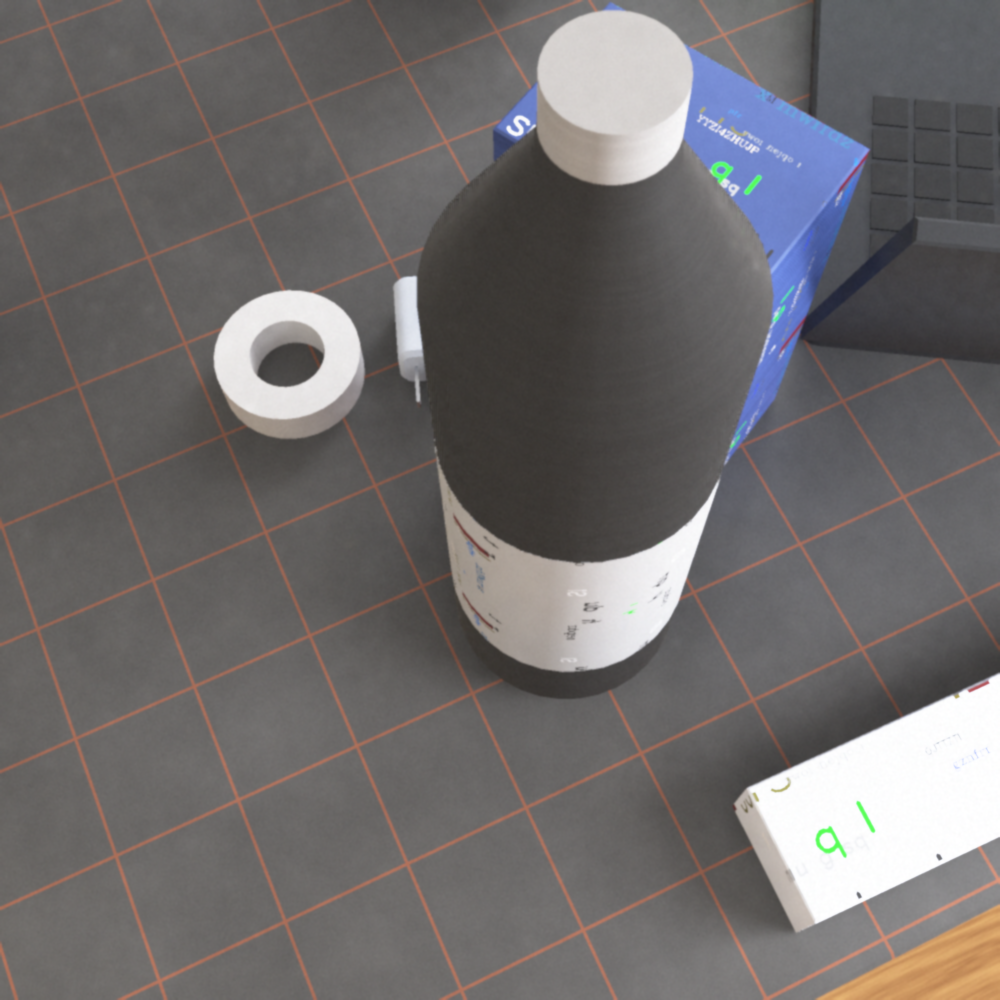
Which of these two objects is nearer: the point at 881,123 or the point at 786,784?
the point at 786,784

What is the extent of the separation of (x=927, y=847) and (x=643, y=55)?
0.32 metres

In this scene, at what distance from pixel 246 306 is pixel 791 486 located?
0.24 metres

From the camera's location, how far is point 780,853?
474 mm

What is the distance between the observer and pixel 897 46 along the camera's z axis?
63.9cm

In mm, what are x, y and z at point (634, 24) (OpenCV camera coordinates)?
(26, -93, 267)

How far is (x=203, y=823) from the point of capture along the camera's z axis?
1.691 feet

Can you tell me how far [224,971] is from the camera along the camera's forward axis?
19.48 inches

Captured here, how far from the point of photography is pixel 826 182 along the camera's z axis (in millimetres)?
418

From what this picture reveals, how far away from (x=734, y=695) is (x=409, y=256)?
0.24m

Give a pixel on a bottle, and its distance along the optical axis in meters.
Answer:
[587, 362], 0.303 meters

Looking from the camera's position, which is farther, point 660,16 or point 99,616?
point 660,16

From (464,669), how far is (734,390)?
0.801 feet

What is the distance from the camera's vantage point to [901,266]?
0.42m

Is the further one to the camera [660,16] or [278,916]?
[660,16]

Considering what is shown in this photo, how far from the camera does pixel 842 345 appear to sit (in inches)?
23.09

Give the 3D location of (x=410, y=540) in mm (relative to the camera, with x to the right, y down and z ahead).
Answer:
(-37, 17, 559)

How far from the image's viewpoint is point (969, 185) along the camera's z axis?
60.7 centimetres
